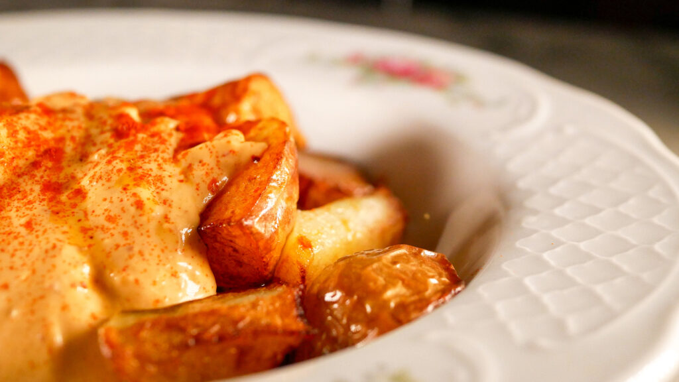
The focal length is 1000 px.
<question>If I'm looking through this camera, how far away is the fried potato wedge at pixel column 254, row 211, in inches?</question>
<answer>That's 8.3 in.</answer>
